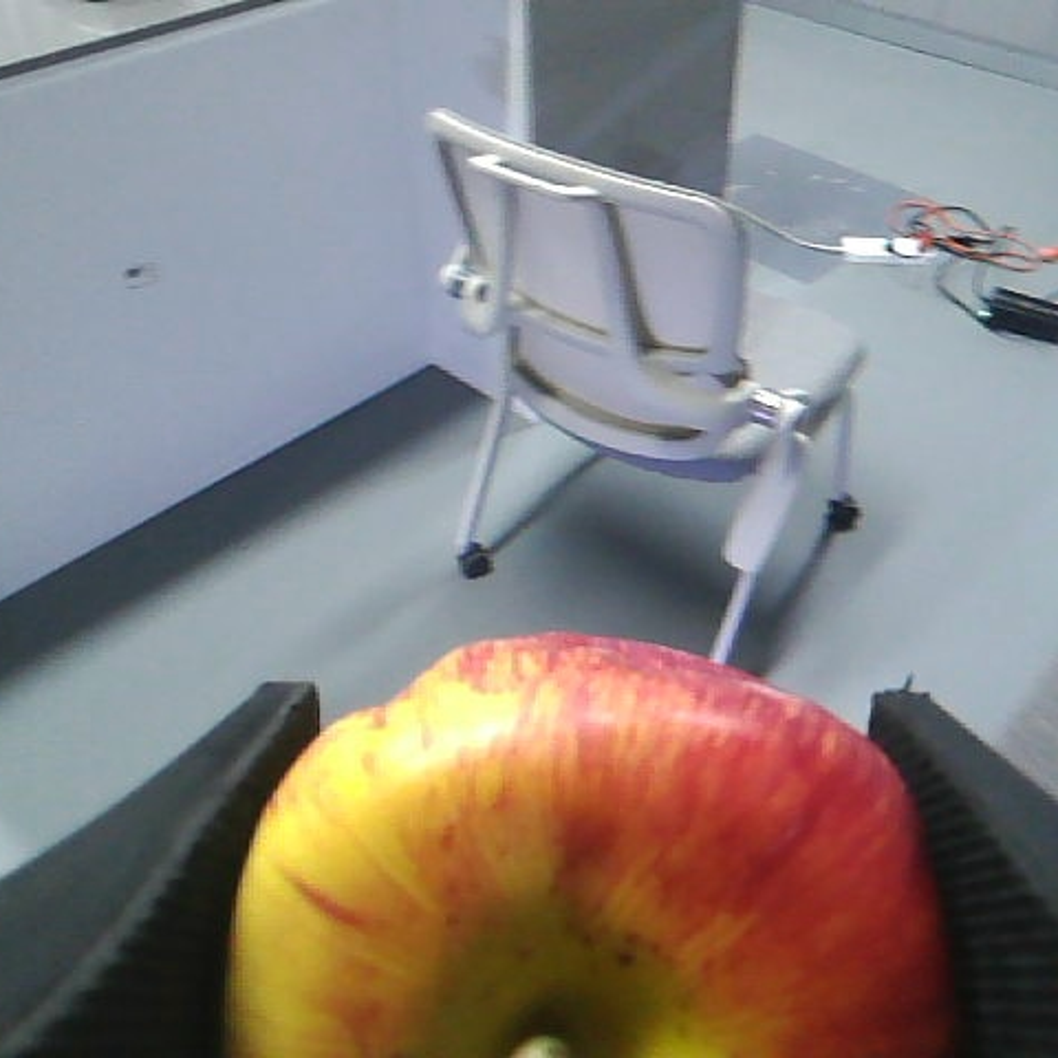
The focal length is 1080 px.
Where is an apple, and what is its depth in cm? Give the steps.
Location: (594, 847)
Endpoints: (254, 845), (920, 845)
Size in the image = 920 - 254 = 666 px
Actual size ≈ 5.9 cm
Distance = focal length * actual size / size in the image = 1080 * 5.9 / 666 = 9.6 cm
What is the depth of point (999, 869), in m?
0.086
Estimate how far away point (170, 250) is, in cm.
175.4
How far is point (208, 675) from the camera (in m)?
1.699
